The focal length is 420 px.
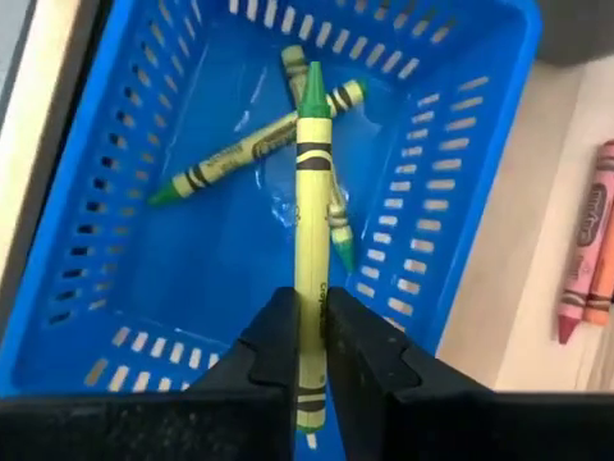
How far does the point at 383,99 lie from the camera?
17.4cm

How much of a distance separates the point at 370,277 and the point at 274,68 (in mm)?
91

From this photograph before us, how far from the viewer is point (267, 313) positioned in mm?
88

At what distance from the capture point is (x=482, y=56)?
138 millimetres

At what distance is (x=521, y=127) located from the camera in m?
0.19

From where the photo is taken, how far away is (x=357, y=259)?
17.4 centimetres

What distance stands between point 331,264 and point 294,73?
0.08m

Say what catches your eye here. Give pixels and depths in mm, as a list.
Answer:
- green-yellow crayon (310, 243): 98 mm
- blue bin (132, 274): 157 mm

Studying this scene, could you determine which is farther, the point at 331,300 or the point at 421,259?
the point at 421,259

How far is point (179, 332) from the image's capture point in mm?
163

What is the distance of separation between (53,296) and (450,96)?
14.3 cm

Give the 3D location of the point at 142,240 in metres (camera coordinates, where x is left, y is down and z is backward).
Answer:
(0.064, 0.004, -0.157)

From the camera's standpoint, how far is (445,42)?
0.14 m

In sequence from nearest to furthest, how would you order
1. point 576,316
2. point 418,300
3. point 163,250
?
point 418,300, point 163,250, point 576,316

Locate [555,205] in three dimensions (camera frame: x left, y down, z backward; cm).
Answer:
(-11.1, -1.1, -19.4)

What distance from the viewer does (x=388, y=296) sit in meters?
0.15

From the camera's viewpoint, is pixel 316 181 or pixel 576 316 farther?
pixel 576 316
